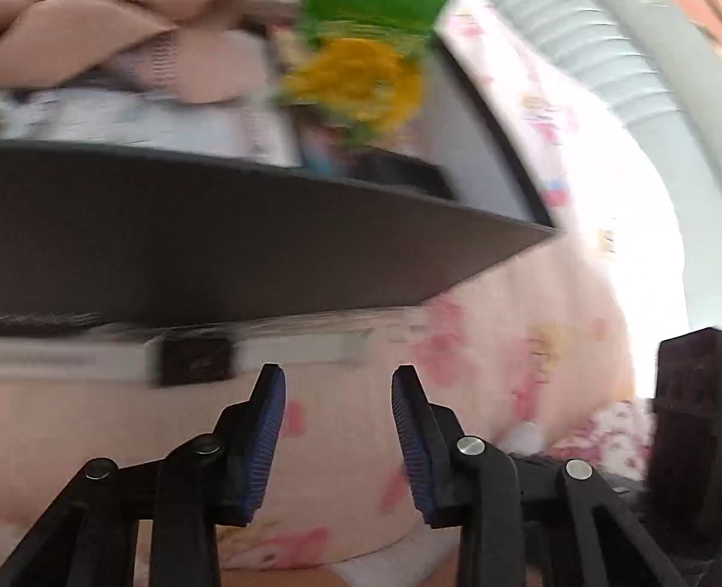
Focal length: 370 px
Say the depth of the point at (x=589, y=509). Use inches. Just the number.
2.2

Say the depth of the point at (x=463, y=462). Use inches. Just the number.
2.8

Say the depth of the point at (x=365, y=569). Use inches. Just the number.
5.9

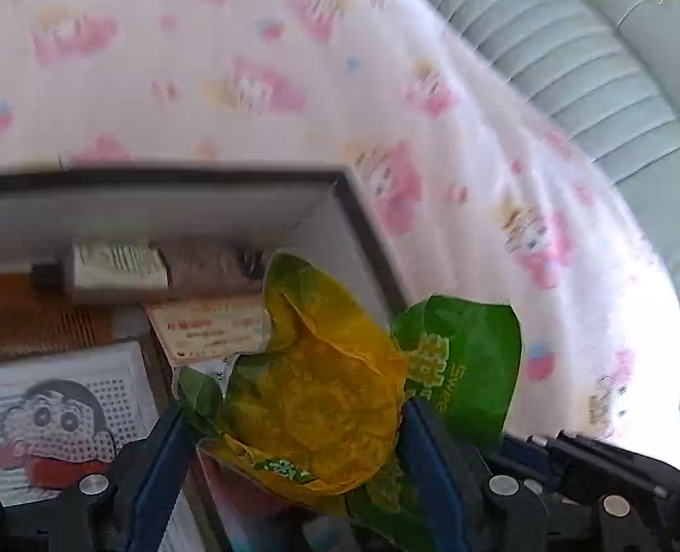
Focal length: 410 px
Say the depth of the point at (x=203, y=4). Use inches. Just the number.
13.4

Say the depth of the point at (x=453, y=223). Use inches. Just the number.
14.1

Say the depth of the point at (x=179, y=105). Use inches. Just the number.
10.9

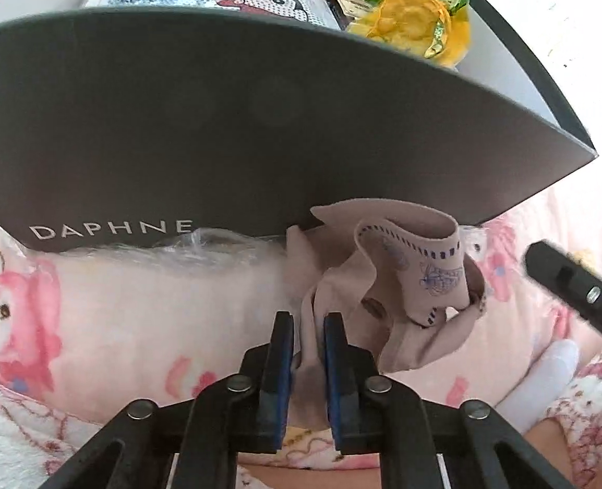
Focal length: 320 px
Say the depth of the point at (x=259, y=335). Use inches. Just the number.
5.4

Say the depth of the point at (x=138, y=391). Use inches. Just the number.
4.5

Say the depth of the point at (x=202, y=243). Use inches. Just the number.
5.6

